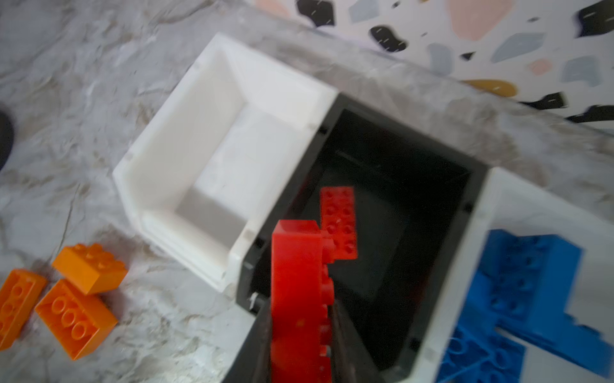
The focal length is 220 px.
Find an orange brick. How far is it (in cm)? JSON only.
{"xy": [80, 321], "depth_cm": 20.0}
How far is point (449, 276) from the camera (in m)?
0.136
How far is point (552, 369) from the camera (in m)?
0.186
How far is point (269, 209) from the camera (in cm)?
15.2
